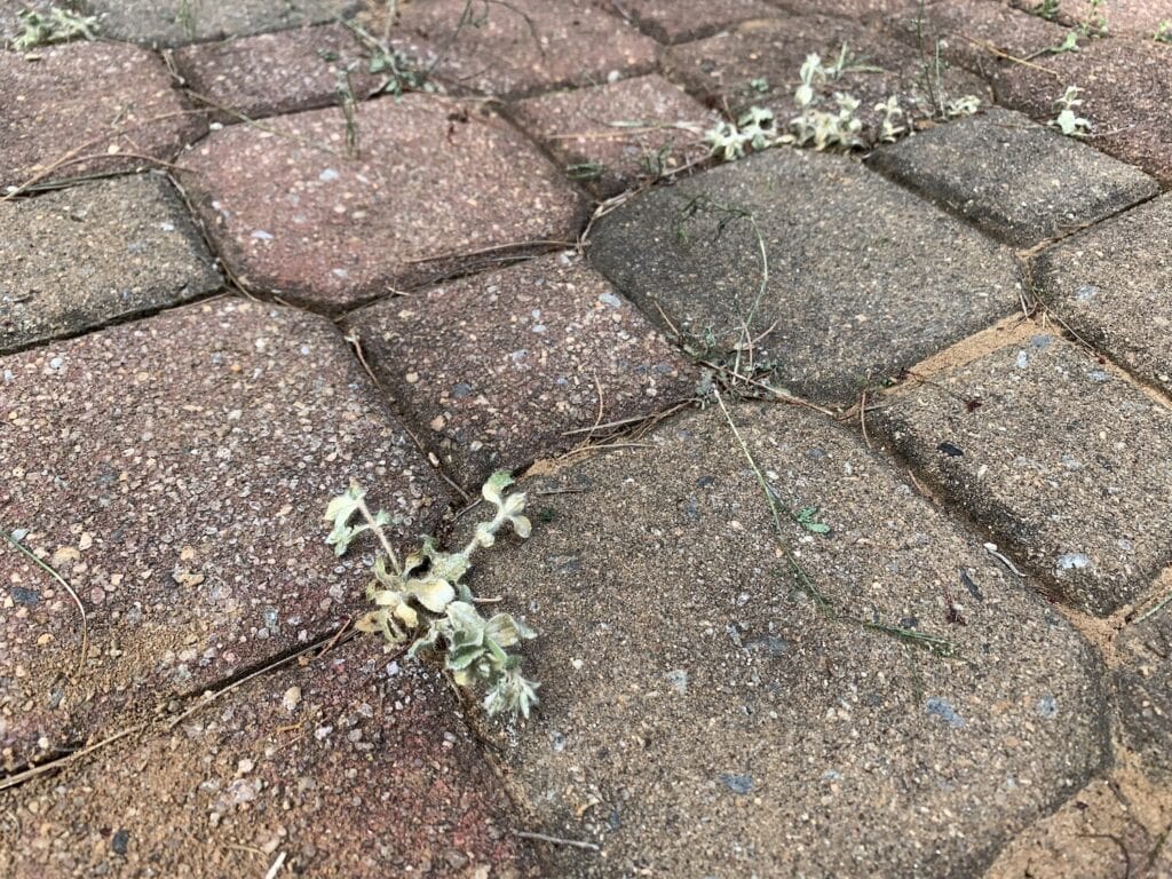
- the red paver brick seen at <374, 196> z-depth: 53.3 centimeters
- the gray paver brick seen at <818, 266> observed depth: 50.1 centimeters
